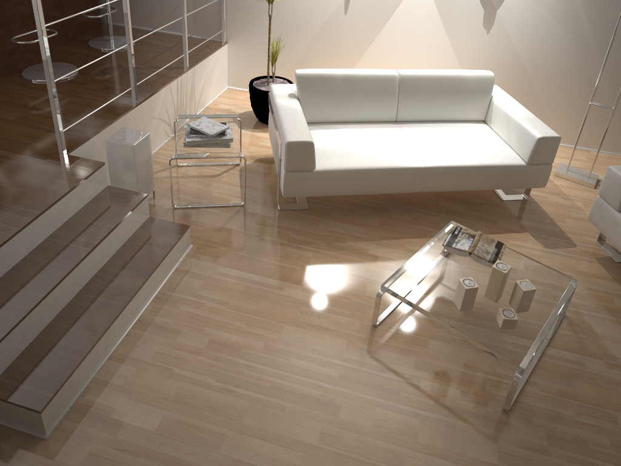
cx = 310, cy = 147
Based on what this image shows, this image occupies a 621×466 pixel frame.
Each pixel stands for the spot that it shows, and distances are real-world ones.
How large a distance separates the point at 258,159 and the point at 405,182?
3.94ft

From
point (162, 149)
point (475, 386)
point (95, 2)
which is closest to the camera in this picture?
point (475, 386)

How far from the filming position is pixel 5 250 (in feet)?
7.65

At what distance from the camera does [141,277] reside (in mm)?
2600

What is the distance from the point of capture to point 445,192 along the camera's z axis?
376 cm

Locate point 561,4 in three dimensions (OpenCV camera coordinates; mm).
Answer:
(1926, -1098, 4068)

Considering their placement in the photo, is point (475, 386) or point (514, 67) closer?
point (475, 386)

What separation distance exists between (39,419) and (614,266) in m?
3.07

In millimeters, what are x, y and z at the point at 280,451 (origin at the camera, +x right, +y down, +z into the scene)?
(-115, 1167, 2041)

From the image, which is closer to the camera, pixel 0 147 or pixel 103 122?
pixel 0 147

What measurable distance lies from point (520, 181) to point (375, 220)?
983mm

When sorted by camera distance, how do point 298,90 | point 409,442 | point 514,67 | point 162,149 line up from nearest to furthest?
point 409,442, point 298,90, point 162,149, point 514,67

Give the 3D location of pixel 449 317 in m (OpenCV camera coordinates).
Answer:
(0.62, 0.76, 2.37)

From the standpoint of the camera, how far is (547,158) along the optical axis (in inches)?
134

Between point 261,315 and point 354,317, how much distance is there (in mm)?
468

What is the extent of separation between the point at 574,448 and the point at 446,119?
87.8 inches

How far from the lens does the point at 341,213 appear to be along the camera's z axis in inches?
136

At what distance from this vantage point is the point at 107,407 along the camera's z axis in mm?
2151

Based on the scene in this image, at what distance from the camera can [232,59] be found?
16.5 ft

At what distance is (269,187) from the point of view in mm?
3663

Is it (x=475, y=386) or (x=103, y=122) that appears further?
(x=103, y=122)

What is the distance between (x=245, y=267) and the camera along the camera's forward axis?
2932 millimetres

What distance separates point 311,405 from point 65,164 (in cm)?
179
